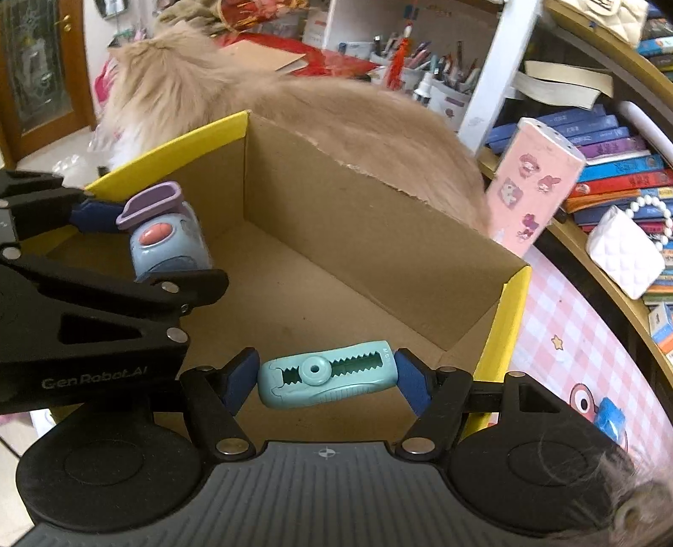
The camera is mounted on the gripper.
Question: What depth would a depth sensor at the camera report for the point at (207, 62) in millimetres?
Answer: I'd estimate 270 mm.

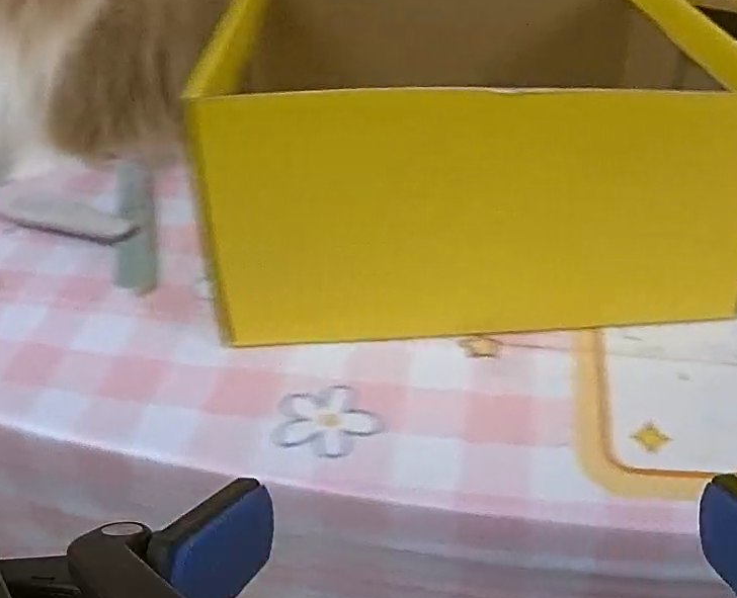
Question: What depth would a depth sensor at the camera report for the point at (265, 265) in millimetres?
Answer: I'd estimate 300 mm.

